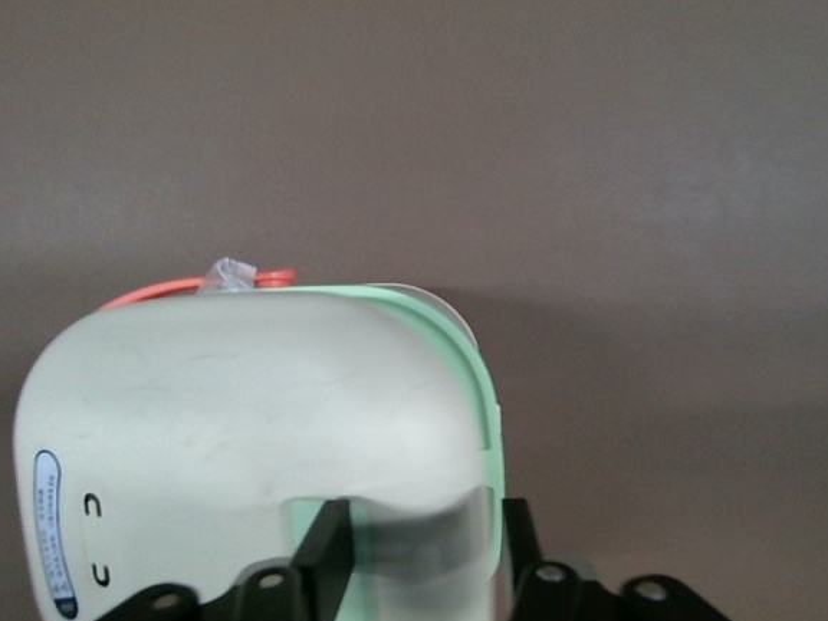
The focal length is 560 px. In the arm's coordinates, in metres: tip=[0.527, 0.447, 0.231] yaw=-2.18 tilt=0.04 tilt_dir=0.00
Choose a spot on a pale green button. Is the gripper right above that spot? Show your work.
Pale green button: pixel (360, 597)
Spot straight below the gripper: (430, 511)
Error right in the picture ≈ -0.020 m
Error up in the picture ≈ -0.021 m
Picture right, in the arm's axes = (cos(yaw), sin(yaw)) = (cos(-2.18), sin(-2.18)) = (-0.572, -0.820)
Picture up, in the arm's axes = (-sin(yaw), cos(yaw)) = (0.820, -0.572)
Move = error right · picture right + error up · picture up = -0.020 · (-0.572, -0.820) + (-0.021) · (0.820, -0.572) = (-0.006, 0.028) m
Target = tip + move = (0.527, 0.447) + (-0.006, 0.028) = (0.521, 0.475) m
Distance to move = √((-0.006)² + 0.028²) = 0.029 m
Lined up (within 0.02 m)? 0.029 ≥ 0.02, so no
